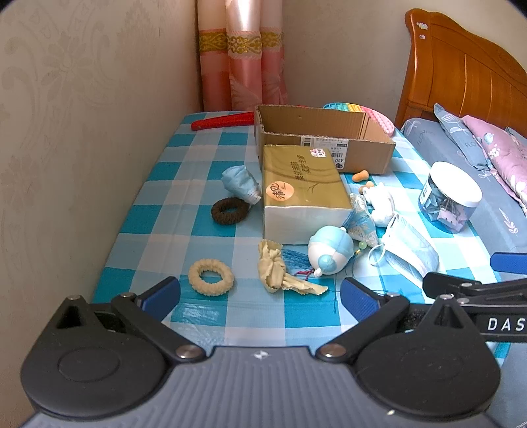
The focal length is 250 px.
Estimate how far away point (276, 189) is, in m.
0.264
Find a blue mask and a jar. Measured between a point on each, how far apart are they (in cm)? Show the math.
Blue mask: at (236, 178), depth ≈ 27.8 cm
Jar: at (451, 195), depth ≈ 26.9 cm
Gap in the image plane ≈ 29.6 cm
Depth gap = 27.8 − 26.9 = 0.9 cm
Distance = √(gap in the image plane² + depth gap²) = √(29.6² + 0.9²) = 29.6 cm
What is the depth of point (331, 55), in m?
0.969
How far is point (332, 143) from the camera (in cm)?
34.7
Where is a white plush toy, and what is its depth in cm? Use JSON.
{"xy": [377, 197], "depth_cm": 29.6}
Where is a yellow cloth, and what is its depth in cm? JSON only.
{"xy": [273, 275], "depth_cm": 23.5}
